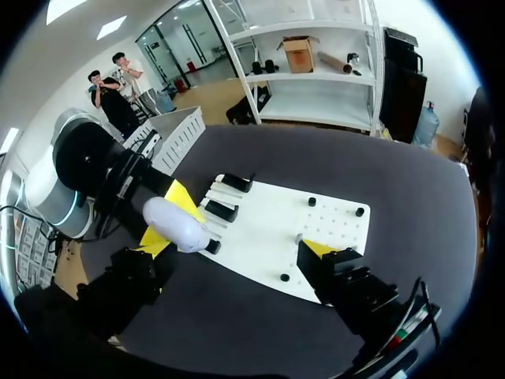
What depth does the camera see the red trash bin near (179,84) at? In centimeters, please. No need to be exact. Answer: 332
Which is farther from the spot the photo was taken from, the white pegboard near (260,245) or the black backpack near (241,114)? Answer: black backpack
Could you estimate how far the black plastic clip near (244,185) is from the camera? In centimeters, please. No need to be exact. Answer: 29
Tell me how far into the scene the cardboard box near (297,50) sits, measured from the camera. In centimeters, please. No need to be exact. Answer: 83
